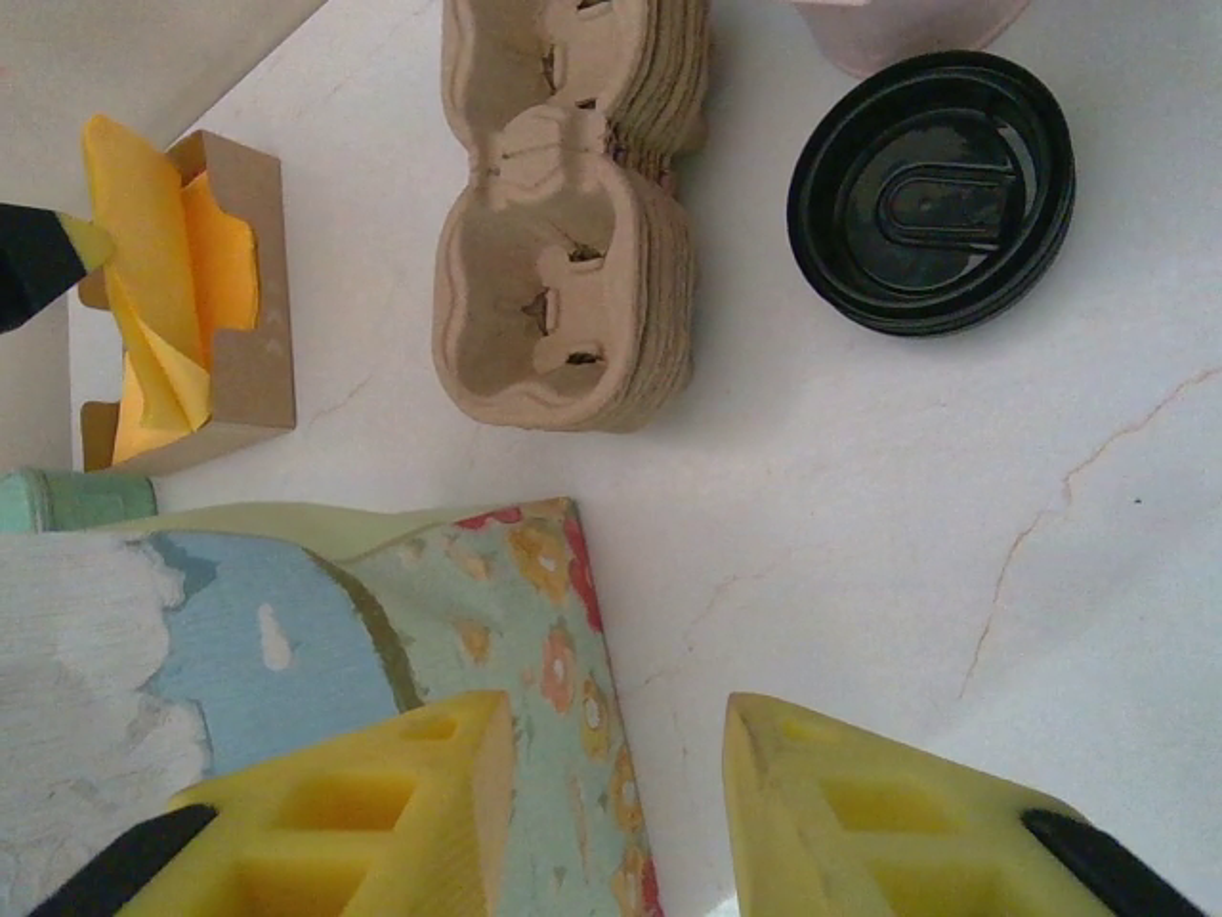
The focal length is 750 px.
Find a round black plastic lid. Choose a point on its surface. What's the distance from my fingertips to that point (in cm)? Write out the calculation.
Where the fingertips would meet: at (617, 726), depth ≈ 9.4 cm
Round black plastic lid: at (930, 191), depth ≈ 26.2 cm
Ahead = object depth − fingertip depth = 26.2 − 9.4 = 16.8 cm
Right of the fingertips ≈ 11.2 cm
Down from the fingertips ≈ -12.7 cm
Total distance = √(ahead² + right² + down²) = √(16.8² + 11.2² + (-12.7)²) = 23.9 cm
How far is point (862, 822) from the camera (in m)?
0.073
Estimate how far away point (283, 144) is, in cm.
55.2
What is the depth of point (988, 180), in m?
0.252
